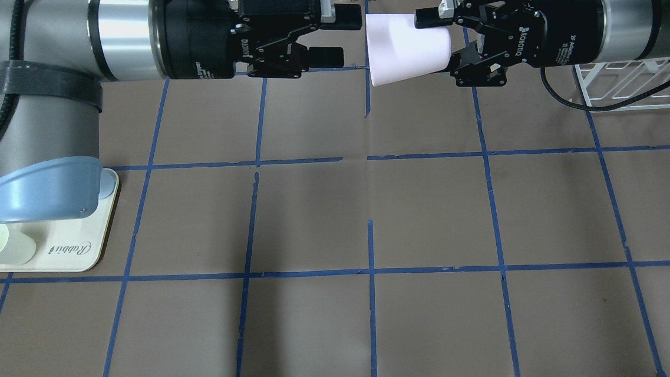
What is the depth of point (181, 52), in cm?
34.8
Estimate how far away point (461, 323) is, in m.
0.74
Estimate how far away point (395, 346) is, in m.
0.72
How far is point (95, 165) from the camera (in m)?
0.35
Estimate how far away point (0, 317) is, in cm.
78.7
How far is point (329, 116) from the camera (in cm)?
93.7
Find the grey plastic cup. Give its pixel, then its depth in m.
(21, 248), 0.807 m
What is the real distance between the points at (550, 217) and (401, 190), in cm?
29.5
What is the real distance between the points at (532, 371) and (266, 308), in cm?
48.0
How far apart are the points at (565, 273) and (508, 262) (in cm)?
10.5
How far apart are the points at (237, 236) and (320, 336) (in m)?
0.26
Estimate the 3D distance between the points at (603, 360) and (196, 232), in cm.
78.5
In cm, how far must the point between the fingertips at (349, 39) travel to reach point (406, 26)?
6.1
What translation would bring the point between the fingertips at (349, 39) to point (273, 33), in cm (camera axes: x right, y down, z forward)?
-6.6, 0.9, -4.5
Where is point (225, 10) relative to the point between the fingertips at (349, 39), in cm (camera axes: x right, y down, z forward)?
-10.3, -0.6, -5.9
